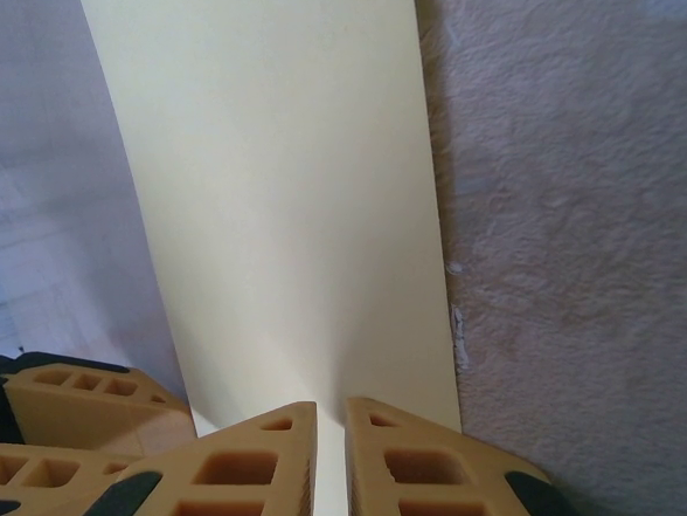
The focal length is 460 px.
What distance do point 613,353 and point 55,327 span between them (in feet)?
1.220

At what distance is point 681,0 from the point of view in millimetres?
39

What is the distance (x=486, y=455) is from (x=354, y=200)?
0.044 meters

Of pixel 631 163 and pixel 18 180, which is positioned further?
pixel 18 180

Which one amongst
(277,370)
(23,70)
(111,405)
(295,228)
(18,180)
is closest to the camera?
(295,228)

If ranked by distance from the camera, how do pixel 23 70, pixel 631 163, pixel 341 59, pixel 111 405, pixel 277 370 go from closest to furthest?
pixel 631 163, pixel 341 59, pixel 277 370, pixel 111 405, pixel 23 70

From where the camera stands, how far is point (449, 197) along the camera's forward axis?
6.2 cm

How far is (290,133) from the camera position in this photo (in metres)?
0.080

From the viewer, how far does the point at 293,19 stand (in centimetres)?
7.0

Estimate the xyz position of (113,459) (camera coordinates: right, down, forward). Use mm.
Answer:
(-63, 55, 124)

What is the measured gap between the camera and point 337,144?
7.3cm

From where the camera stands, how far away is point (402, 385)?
8.0 cm

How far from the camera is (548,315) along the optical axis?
0.057m

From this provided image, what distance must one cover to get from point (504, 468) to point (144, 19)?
4.49 inches

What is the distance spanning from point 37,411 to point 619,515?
0.164 m

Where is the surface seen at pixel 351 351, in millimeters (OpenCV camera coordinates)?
(1, 18, 87)

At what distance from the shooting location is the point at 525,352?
2.40 inches

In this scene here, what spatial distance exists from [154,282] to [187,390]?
0.134 ft

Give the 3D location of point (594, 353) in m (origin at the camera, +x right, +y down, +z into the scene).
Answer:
(0.029, 0.011, 0.054)

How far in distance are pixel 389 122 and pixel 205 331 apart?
0.093 m

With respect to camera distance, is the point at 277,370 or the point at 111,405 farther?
the point at 111,405

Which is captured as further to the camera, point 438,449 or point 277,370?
point 277,370

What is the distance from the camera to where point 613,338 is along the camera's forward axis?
52 millimetres
